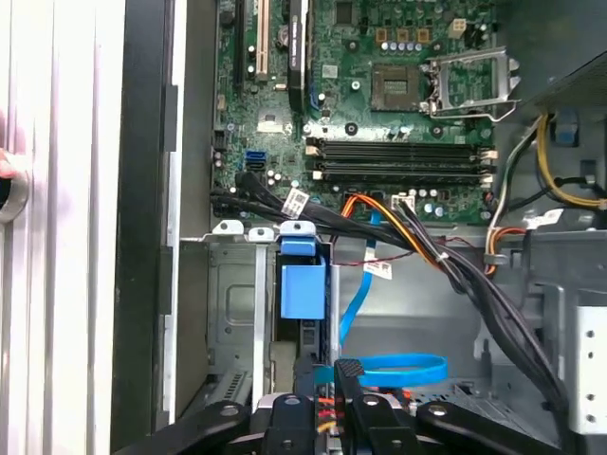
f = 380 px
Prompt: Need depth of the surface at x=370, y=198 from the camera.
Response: approximately 28.9 cm

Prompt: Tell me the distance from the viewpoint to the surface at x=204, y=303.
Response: approximately 32.4 cm

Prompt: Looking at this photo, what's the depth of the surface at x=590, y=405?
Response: approximately 17.7 cm

